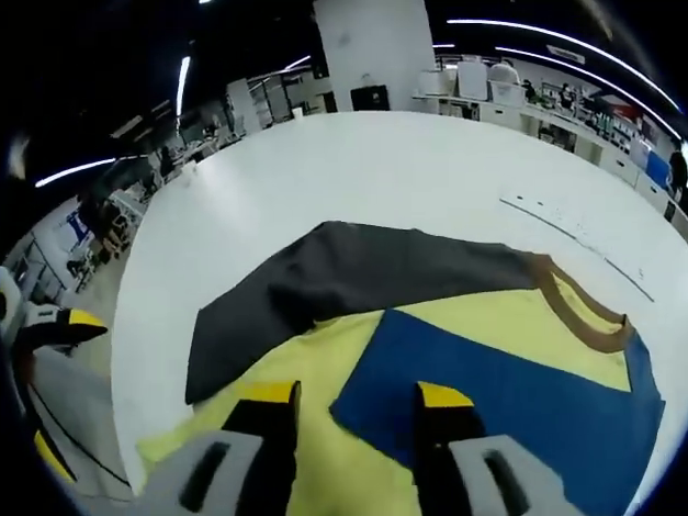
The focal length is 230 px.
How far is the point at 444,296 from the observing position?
0.16 metres

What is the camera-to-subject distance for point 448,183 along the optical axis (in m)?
0.30

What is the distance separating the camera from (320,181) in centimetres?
38.1

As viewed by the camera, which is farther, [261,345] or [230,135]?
[230,135]

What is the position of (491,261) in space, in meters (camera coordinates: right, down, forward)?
(0.131, 0.001, 0.177)

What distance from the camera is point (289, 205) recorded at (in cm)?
33.8

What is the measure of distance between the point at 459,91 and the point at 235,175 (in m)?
2.15

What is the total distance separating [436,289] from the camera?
0.17 m

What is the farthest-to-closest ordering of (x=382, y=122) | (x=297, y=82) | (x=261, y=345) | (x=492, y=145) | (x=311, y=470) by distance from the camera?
(x=297, y=82) → (x=382, y=122) → (x=492, y=145) → (x=261, y=345) → (x=311, y=470)

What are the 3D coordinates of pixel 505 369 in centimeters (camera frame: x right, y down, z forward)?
(10.2, 6.9, 10.7)

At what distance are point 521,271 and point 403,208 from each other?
0.16 meters

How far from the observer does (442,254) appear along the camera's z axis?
0.633 feet

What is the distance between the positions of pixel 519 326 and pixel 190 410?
0.27 metres

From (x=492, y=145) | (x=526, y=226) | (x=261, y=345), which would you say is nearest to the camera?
(x=261, y=345)

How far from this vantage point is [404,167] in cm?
36.4

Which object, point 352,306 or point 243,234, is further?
point 243,234

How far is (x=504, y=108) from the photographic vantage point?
1289mm

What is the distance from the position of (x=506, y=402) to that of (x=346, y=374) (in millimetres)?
106

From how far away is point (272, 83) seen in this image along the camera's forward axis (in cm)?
406.3

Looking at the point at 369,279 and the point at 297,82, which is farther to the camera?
the point at 297,82

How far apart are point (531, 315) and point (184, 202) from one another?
77.8 cm

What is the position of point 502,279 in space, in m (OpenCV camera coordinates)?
(0.132, 0.016, 0.160)

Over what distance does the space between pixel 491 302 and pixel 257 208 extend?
35.4 cm
